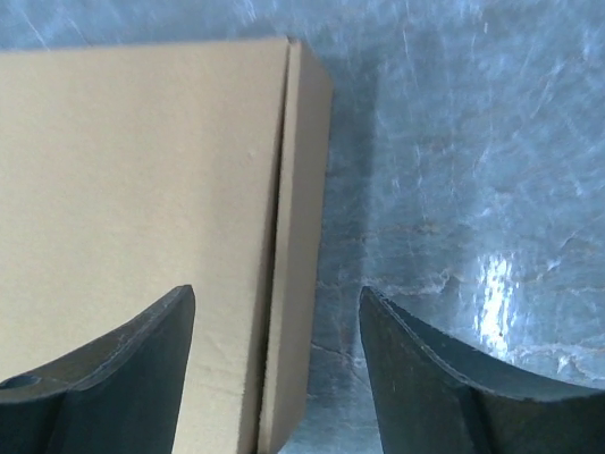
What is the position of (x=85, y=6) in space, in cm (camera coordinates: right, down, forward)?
(-14.4, -14.7, 28.8)

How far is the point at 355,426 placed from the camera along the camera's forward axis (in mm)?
238

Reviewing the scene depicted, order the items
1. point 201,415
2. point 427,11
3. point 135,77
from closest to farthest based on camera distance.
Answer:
1. point 201,415
2. point 135,77
3. point 427,11

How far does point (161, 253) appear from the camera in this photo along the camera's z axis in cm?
19.2

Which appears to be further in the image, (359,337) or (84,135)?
(359,337)

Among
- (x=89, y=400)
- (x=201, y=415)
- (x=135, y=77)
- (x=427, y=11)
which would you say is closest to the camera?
(x=89, y=400)

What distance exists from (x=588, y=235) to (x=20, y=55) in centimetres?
29.4

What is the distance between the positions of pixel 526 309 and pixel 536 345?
0.018m

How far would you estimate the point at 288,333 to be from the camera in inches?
7.78

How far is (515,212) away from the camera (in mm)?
215

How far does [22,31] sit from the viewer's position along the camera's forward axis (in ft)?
1.002

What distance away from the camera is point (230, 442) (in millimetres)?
174

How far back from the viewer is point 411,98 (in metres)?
0.229

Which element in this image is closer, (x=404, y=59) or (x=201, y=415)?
(x=201, y=415)

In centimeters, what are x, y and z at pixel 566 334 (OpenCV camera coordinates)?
(12.3, 5.0, 20.9)

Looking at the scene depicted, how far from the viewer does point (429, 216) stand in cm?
22.6

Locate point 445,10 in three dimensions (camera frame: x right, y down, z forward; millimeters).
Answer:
(71, -107, 223)

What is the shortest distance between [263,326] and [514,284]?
0.403 ft

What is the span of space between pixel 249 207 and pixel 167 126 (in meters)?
0.055

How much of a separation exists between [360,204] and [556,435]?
19.1 cm

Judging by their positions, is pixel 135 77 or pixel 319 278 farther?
pixel 319 278

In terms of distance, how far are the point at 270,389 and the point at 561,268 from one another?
0.473 ft

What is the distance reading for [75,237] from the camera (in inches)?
8.19
